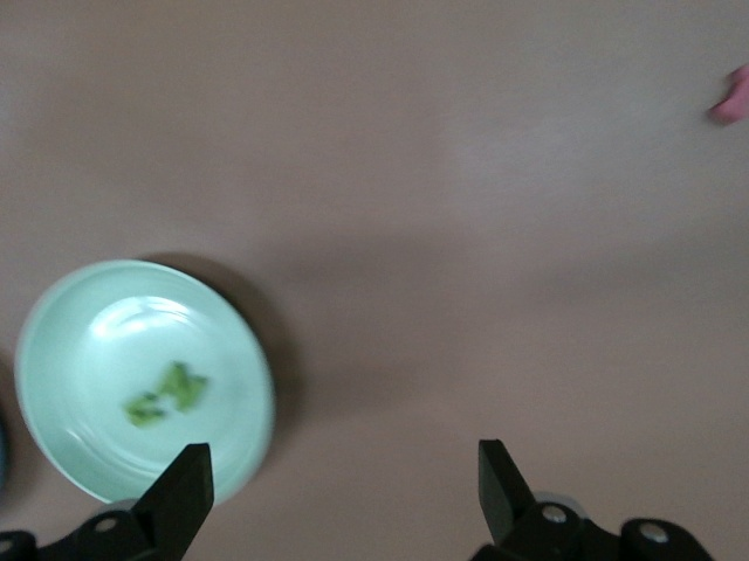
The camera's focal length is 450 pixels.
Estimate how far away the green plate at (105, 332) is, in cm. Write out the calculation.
Physical span ≈ 19.9 cm
Edge pixels: (16, 379), (270, 382)
Span in the image = sqrt((270 - 16)^2 + (382 - 379)^2) = 254 px
Distance from the camera = focal length * physical span / span in the image = 450 * 19.9 / 254 = 35.3 cm
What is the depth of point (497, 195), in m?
0.31
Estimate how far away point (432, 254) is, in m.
0.33
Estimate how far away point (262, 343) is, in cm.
35.0
